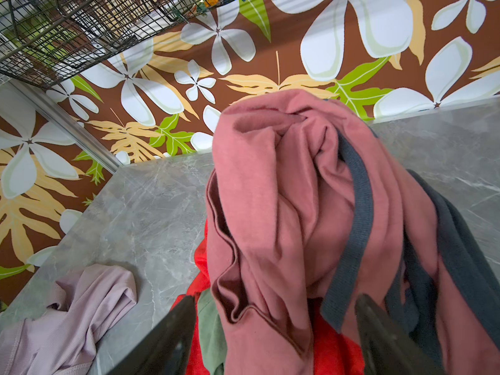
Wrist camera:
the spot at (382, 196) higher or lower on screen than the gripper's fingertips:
higher
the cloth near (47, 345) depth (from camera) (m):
0.31
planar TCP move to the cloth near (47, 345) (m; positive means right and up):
[-0.34, -0.25]
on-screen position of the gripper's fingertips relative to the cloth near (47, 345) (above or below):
above
